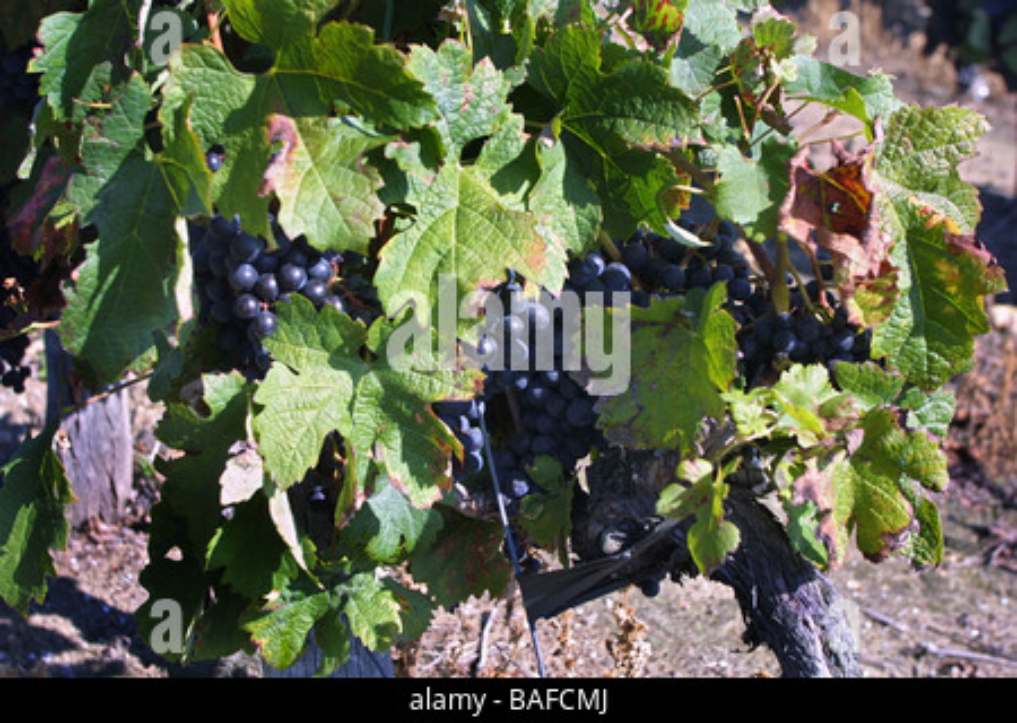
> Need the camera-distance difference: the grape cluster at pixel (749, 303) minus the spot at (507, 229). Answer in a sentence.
The extra depth of the grape cluster at pixel (749, 303) over the spot at (507, 229) is 11.4 centimetres.
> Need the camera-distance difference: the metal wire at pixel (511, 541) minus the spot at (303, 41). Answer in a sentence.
The extra depth of the metal wire at pixel (511, 541) over the spot at (303, 41) is 13.0 centimetres.
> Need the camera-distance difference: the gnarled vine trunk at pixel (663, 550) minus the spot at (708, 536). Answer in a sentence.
The extra depth of the gnarled vine trunk at pixel (663, 550) over the spot at (708, 536) is 13.3 centimetres.
